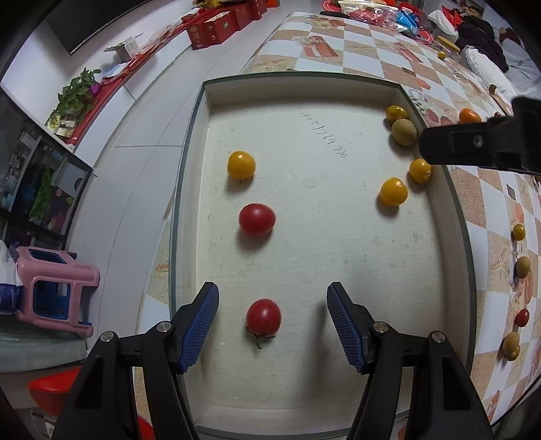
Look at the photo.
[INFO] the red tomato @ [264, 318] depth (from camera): 0.115 meters
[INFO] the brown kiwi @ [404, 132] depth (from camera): 0.147 meters
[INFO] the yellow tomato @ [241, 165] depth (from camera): 0.143 meters
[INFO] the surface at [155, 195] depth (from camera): 0.846 meters
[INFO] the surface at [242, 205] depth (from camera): 0.154 meters
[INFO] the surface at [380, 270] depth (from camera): 0.134 meters
